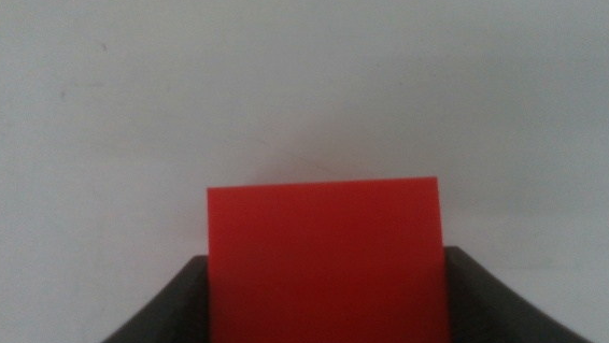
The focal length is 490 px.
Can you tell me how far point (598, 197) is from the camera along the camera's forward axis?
0.162 metres

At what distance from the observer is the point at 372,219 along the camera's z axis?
0.112 m

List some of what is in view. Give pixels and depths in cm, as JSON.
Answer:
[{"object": "red cube", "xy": [328, 272], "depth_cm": 11.1}]

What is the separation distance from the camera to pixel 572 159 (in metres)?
0.164

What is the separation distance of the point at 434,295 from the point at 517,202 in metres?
0.069

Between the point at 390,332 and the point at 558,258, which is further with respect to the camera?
the point at 558,258

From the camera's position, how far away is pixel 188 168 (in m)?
0.162

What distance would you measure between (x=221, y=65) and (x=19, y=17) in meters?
0.069

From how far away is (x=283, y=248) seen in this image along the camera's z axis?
4.39 inches

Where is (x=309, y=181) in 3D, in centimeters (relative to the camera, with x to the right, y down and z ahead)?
(0.2, 0.3, 16.2)

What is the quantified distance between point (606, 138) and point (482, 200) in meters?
0.049

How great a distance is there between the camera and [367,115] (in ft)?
0.541

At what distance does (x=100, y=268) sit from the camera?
0.158 m

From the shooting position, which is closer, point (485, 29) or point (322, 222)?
point (322, 222)

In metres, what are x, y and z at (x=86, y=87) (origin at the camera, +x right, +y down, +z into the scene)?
(-0.072, -0.028, 0.165)

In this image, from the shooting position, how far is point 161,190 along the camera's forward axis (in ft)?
0.529

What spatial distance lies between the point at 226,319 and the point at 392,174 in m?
0.078

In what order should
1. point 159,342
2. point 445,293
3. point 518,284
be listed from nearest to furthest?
point 159,342, point 445,293, point 518,284
